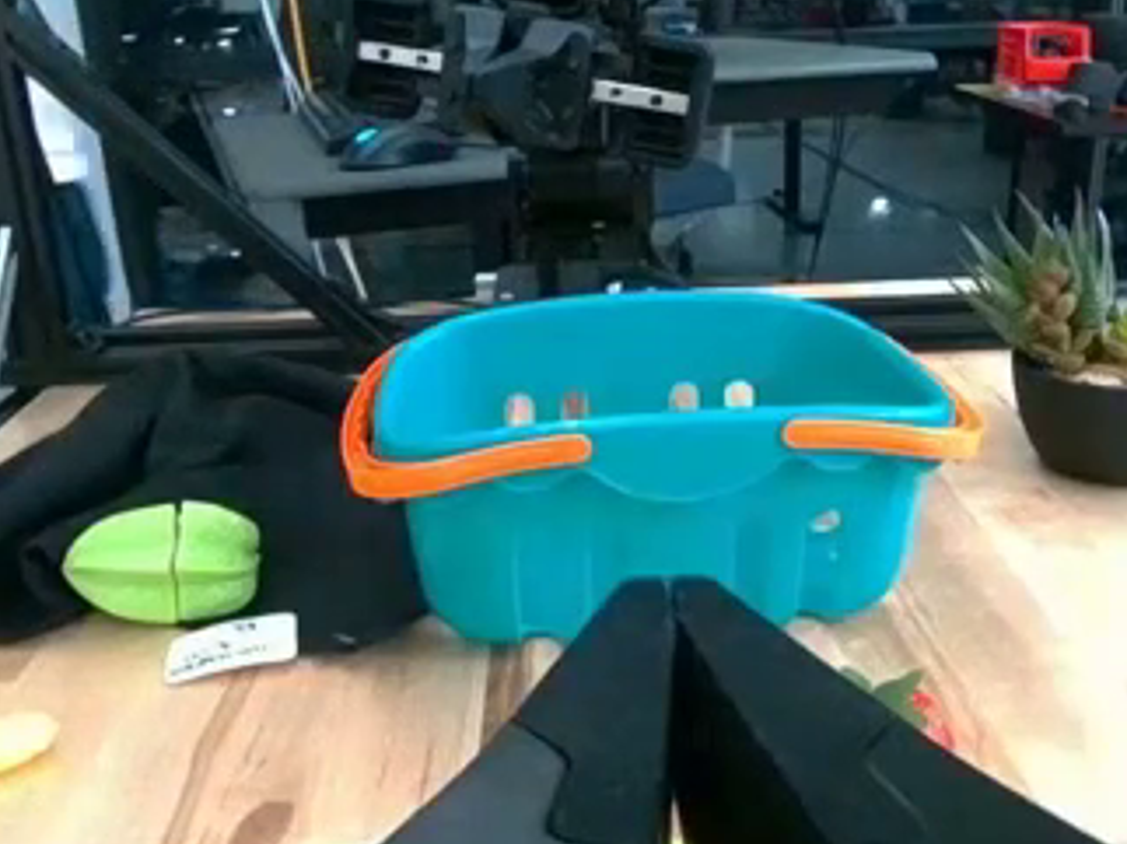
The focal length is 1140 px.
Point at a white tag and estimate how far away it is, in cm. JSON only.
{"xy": [257, 639], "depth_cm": 44.8}
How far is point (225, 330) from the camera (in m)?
0.802
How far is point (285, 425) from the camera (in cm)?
60.2
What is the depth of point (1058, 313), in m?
0.548
